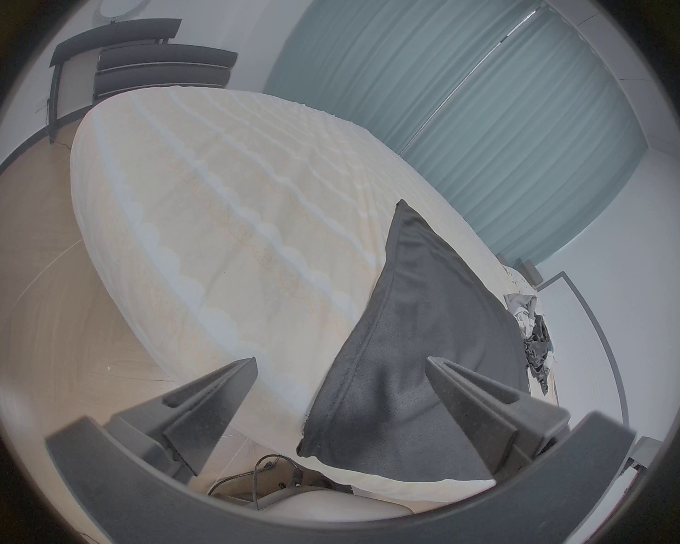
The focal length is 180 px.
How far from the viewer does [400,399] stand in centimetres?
12.1

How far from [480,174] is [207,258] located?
5.921 feet

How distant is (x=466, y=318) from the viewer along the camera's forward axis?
0.260 meters

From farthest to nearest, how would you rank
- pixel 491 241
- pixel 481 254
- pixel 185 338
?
pixel 491 241, pixel 481 254, pixel 185 338

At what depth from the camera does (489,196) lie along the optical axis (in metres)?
1.207

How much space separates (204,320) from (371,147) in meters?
0.840

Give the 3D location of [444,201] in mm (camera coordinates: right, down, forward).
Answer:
(650, -435, 994)

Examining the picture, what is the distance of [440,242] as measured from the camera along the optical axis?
37.1 cm

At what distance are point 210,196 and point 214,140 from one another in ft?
0.387

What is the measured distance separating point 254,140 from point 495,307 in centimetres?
62.0

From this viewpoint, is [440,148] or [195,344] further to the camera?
[440,148]

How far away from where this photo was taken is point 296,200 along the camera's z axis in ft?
0.630

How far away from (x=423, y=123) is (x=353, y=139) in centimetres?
107.1

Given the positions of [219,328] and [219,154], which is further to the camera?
[219,154]

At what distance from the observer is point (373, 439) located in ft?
0.317

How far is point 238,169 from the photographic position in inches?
6.64

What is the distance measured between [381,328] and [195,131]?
0.321 meters

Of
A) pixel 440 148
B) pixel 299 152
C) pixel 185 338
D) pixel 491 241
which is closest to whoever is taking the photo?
pixel 185 338

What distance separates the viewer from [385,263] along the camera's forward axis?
21.0 centimetres

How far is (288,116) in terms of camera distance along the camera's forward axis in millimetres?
378

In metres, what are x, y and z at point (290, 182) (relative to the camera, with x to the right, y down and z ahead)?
(-0.058, -0.107, 0.205)

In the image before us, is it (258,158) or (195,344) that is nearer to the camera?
(195,344)

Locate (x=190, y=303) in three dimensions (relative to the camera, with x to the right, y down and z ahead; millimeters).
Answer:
(-88, 19, 90)
